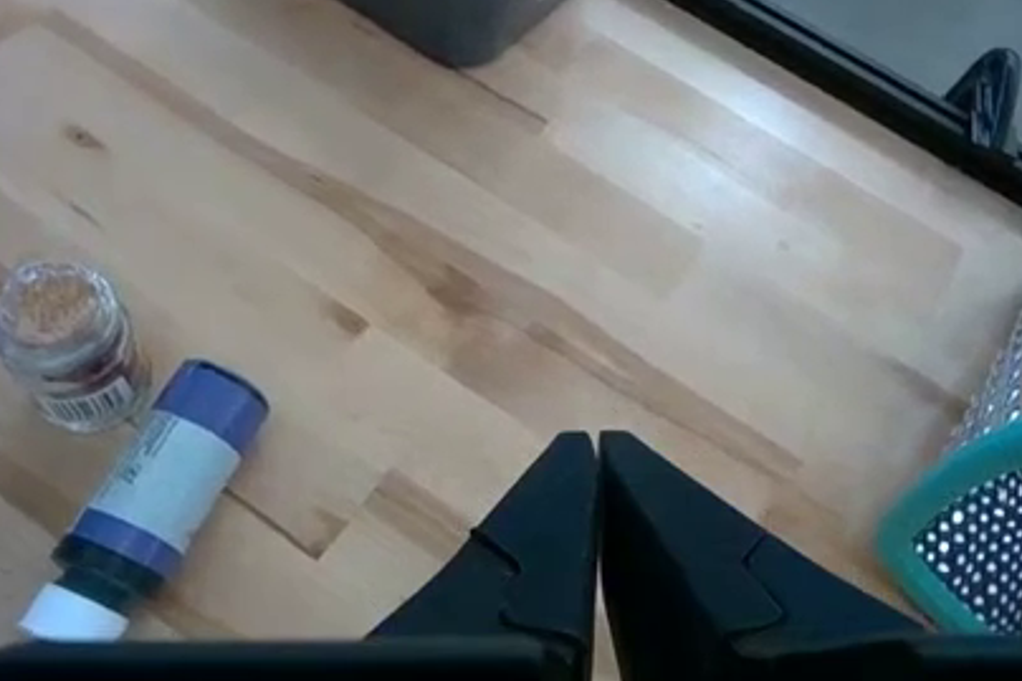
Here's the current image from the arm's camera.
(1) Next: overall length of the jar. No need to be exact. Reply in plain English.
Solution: 63 mm.
